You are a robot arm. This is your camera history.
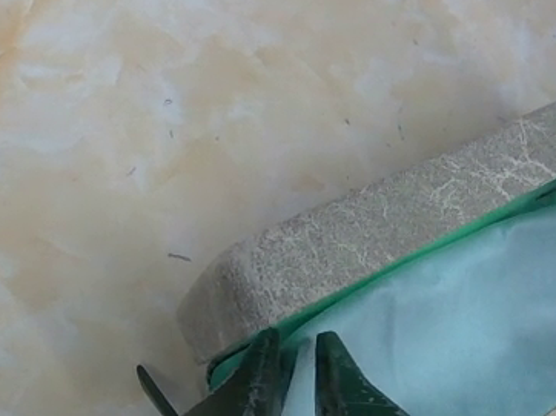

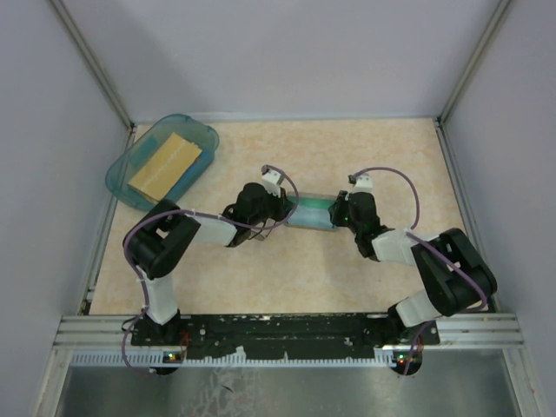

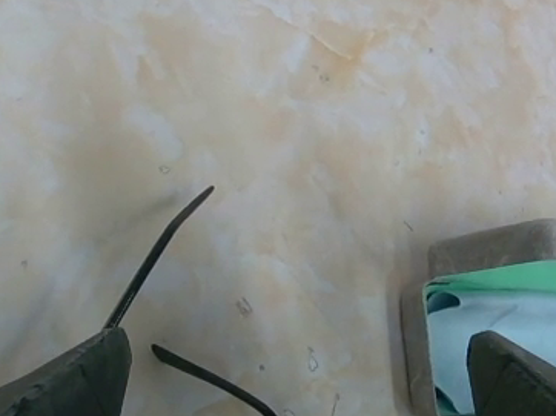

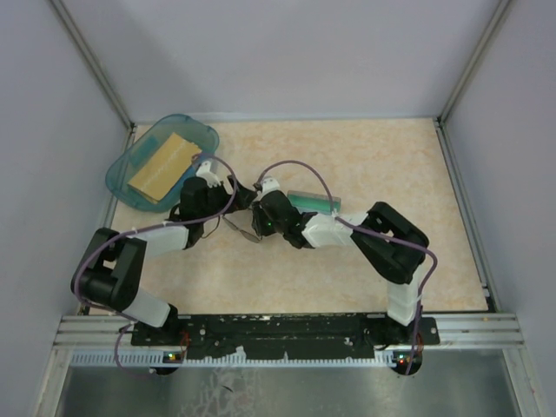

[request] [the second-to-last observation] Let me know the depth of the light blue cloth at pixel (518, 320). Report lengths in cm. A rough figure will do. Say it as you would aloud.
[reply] Thirty centimetres
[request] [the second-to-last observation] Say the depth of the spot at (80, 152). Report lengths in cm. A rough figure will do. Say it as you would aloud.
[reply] Twenty-two centimetres
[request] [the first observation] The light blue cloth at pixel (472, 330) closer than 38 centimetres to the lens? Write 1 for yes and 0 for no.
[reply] 1
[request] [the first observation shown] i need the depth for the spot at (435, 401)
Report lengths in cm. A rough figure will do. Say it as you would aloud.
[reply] Eighteen centimetres
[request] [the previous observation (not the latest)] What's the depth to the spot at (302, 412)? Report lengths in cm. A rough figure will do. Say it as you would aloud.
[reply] Twenty-four centimetres
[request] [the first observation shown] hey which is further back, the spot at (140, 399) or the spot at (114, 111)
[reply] The spot at (114, 111)
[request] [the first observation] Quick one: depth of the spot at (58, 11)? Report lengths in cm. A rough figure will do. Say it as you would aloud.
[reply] Twenty-one centimetres
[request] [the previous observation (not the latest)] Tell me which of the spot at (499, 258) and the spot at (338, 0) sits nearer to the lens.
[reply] The spot at (499, 258)
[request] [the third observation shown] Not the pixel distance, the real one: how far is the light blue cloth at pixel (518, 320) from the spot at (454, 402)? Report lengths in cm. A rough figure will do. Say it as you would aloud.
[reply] Seven centimetres
